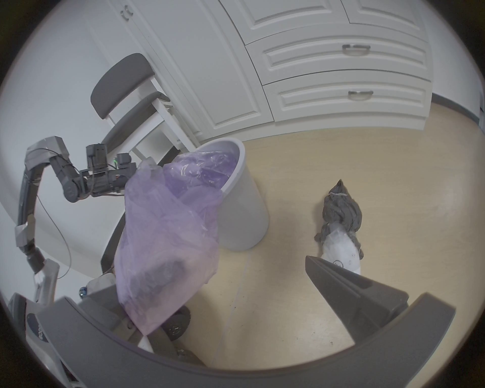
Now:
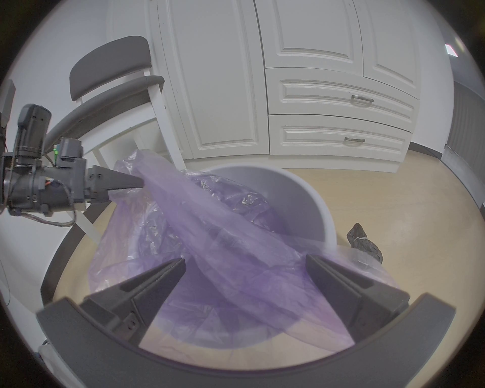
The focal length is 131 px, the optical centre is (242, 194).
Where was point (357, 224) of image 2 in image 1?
[340, 181]
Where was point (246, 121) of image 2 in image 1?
[245, 96]
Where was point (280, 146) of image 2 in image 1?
[282, 112]
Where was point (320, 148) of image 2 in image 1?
[323, 106]
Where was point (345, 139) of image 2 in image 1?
[350, 93]
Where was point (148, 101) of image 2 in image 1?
[155, 111]
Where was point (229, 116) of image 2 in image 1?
[229, 95]
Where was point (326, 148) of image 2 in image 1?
[330, 106]
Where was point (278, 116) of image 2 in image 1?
[271, 84]
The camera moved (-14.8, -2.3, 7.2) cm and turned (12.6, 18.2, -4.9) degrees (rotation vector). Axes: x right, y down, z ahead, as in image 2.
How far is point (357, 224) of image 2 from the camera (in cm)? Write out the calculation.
Same point in image 1: (340, 181)
Lens distortion: too large to triangulate
Estimated depth ≈ 25.7 cm
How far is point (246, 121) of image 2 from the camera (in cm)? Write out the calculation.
Same point in image 1: (245, 96)
Lens distortion: too large to triangulate
Estimated depth ≈ 51.1 cm
